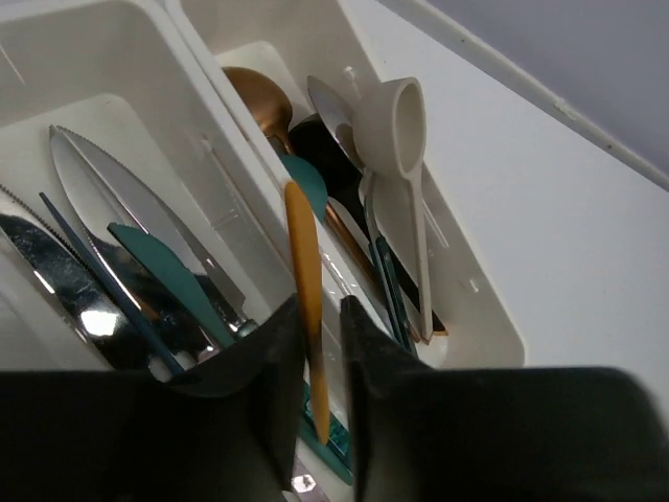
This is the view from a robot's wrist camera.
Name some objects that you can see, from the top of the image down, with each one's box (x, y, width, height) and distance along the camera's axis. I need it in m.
copper spoon: [223, 67, 71, 87]; 0.220 m
black spoon: [289, 114, 157, 221]; 0.218 m
silver knife: [50, 126, 207, 211]; 0.191 m
silver knife: [49, 128, 167, 240]; 0.180 m
teal spoon: [279, 155, 49, 68]; 0.219 m
silver knife: [0, 185, 149, 184]; 0.167 m
teal spoon: [108, 223, 126, 124]; 0.187 m
teal knife: [108, 223, 244, 262]; 0.187 m

